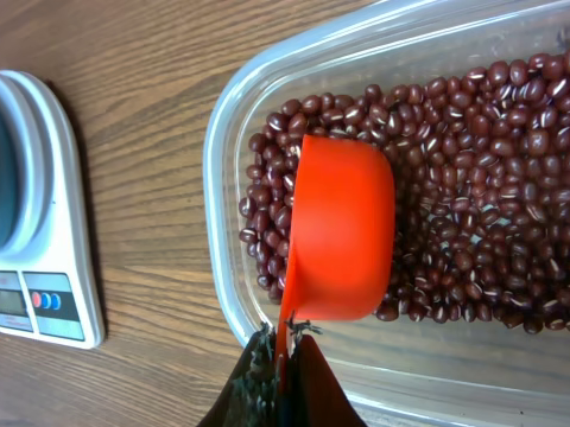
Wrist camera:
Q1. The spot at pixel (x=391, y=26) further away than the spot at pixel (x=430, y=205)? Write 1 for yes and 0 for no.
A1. 0

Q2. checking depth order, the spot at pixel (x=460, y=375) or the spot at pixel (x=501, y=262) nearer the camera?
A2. the spot at pixel (x=501, y=262)

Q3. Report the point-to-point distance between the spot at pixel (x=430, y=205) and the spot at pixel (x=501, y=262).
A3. 0.032 metres

